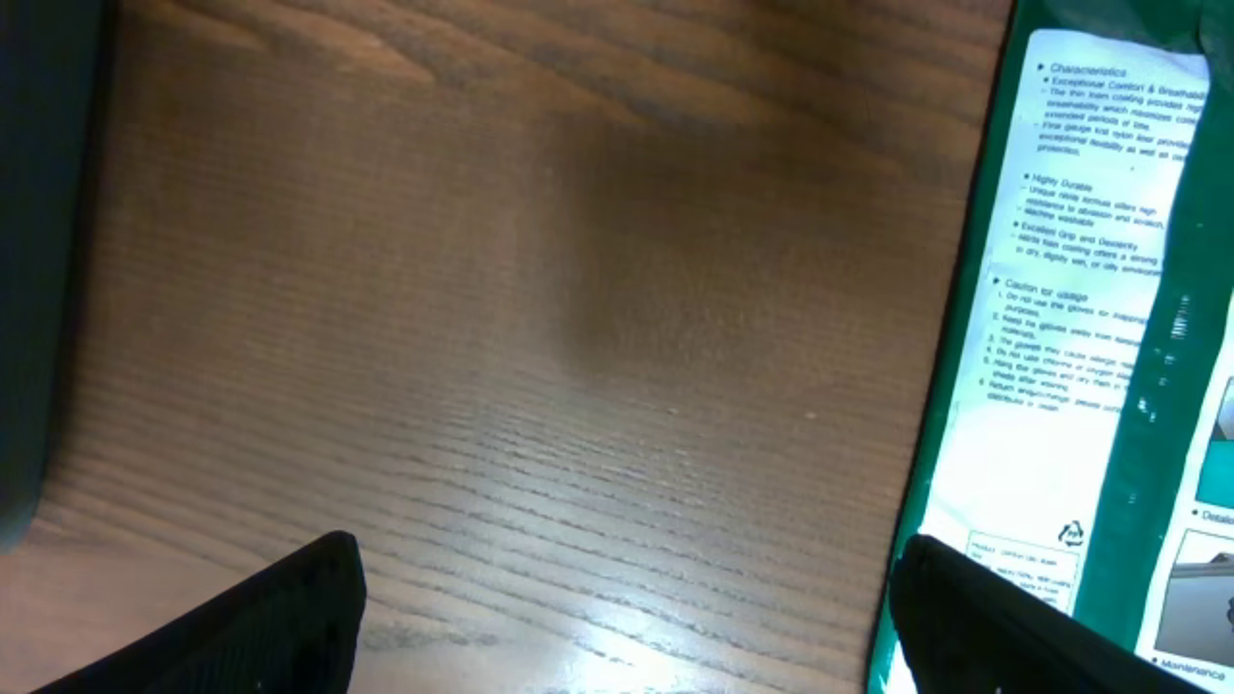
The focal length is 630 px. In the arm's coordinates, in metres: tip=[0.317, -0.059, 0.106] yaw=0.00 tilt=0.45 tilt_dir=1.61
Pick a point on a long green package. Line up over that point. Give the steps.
Long green package: at (1073, 480)
Where the gripper would land: (625, 447)
Error right in the image ≈ 0.137 m
Error up in the image ≈ -0.006 m
Image right, in the arm's axes = (cos(yaw), sin(yaw)) = (cos(0.00), sin(0.00)) = (1.000, 0.000)
Image up, in the arm's axes = (-sin(yaw), cos(yaw)) = (0.000, 1.000)
Move = error right × image right + error up × image up = 0.137 × (1.000, 0.000) + (-0.006) × (0.000, 1.000) = (0.137, -0.006) m
Target = tip + move = (0.317, -0.059) + (0.137, -0.006) = (0.454, -0.065) m
Length of the move = √(0.137² + (-0.006)²) = 0.137 m
Lined up before moving (within 0.02 m)? 0.137 ≥ 0.02, so no
